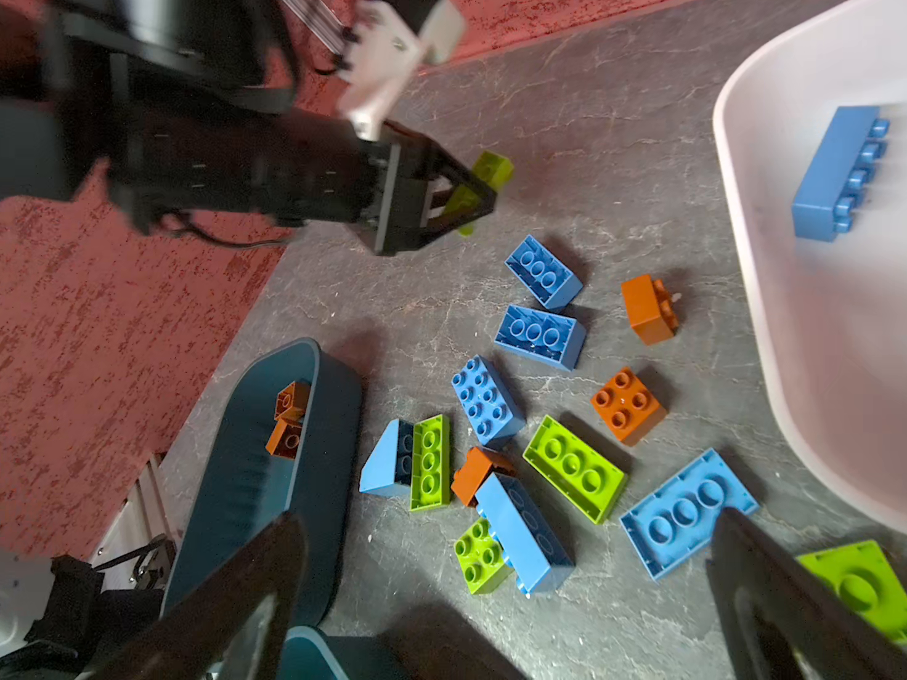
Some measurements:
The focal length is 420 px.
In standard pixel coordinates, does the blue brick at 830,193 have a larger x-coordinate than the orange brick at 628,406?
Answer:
yes
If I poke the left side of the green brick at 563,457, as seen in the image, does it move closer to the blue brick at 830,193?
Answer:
yes
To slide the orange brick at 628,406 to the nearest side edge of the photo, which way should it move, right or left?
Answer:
right
